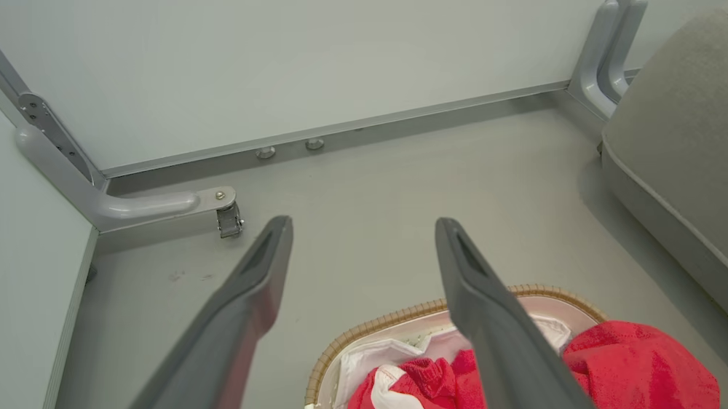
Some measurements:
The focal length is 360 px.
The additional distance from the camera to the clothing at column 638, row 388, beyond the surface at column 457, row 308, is 7.2 in.
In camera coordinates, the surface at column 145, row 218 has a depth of 20.6 in.
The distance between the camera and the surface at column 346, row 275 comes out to 21.4 in.
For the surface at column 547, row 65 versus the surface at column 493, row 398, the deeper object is the surface at column 547, row 65.
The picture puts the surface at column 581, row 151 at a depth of 28.1 in.
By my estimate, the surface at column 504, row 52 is 25.9 in from the camera.
